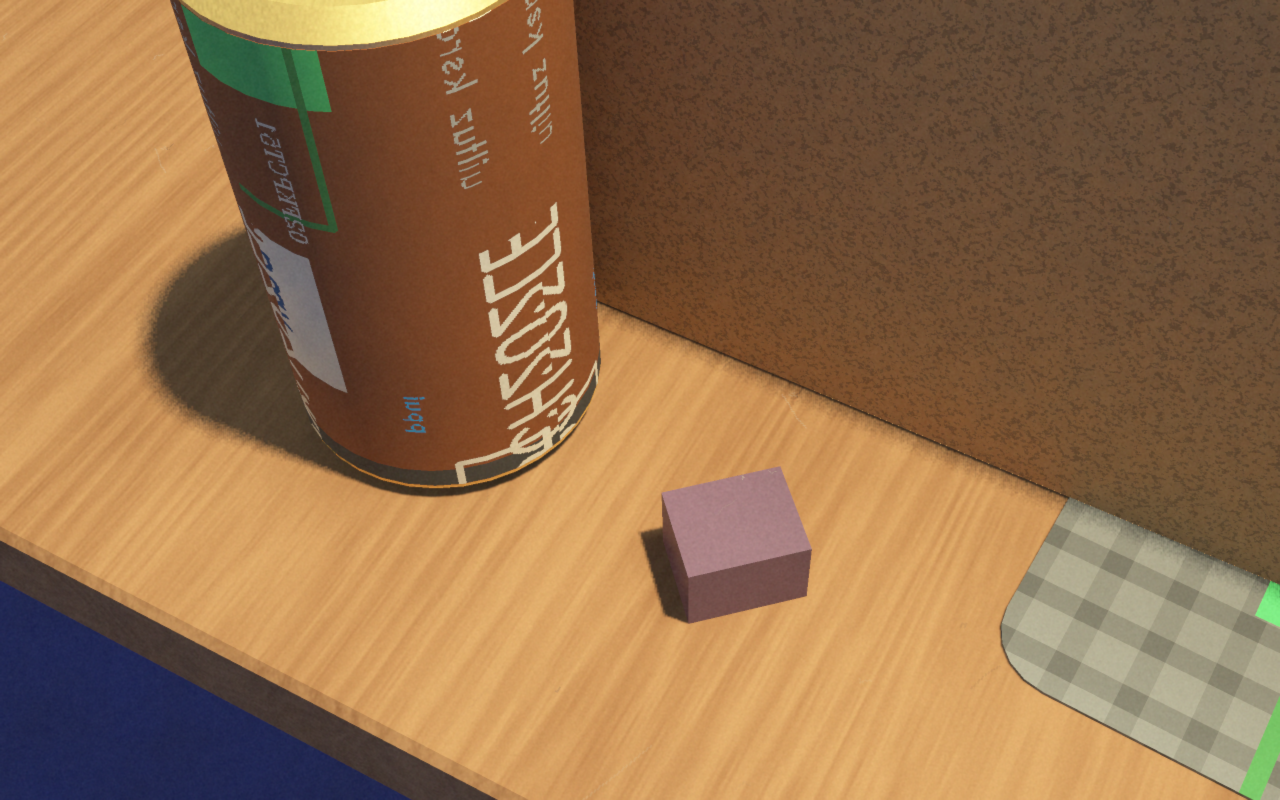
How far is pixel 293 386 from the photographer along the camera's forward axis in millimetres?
336

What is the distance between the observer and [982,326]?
0.288 m

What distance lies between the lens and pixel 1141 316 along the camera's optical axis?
0.265 meters

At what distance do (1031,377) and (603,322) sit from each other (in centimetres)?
10.1

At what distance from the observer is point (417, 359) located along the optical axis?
0.280 m

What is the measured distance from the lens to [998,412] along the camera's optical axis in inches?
11.93

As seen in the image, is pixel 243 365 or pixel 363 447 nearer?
pixel 363 447

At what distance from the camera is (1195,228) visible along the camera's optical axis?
245mm

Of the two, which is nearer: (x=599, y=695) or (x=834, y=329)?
(x=599, y=695)

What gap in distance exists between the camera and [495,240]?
26.3cm

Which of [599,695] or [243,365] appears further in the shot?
[243,365]

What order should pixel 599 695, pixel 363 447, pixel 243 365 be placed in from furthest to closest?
1. pixel 243 365
2. pixel 363 447
3. pixel 599 695

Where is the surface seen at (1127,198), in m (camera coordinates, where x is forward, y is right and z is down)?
(0.248, 0.080, -0.033)

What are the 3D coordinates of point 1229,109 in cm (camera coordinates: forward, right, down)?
(22.7, 8.9, -4.4)

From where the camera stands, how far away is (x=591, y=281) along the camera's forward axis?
305mm

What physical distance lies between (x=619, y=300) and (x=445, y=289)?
3.25 inches

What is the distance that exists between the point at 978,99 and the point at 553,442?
116 mm

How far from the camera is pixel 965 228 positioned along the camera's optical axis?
27.2cm

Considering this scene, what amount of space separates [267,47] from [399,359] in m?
0.072

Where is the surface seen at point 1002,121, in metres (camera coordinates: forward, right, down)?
(0.250, 0.060, -0.046)

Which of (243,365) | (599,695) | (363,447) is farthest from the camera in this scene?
(243,365)

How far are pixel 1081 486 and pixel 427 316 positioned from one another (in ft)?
0.448

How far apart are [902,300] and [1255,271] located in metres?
0.069
